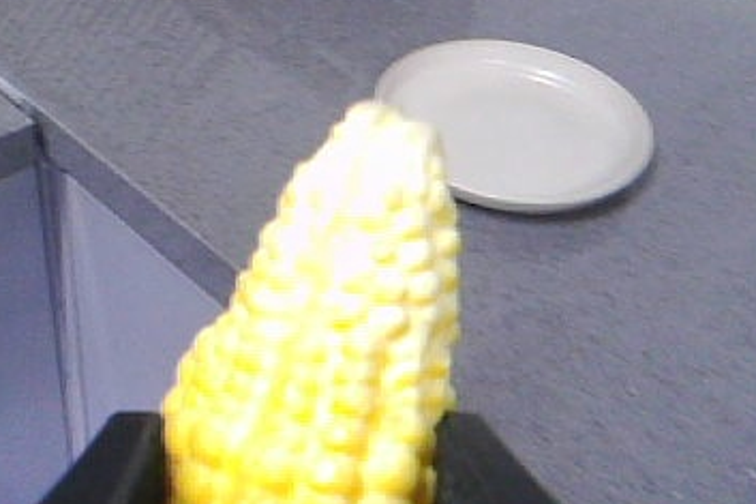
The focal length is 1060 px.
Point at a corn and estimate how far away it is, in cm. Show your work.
Pixel: (333, 303)
Edge pixels: (164, 434), (435, 443)
Size in the image = sqrt((435 - 164)^2 + (443 - 434)^2) = 271 px
Real size: about 2.8 cm
Distance from the camera = focal length * real size / size in the image = 1060 * 2.8 / 271 = 11.0 cm
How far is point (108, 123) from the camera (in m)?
0.776
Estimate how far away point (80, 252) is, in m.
0.819
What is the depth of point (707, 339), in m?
0.653
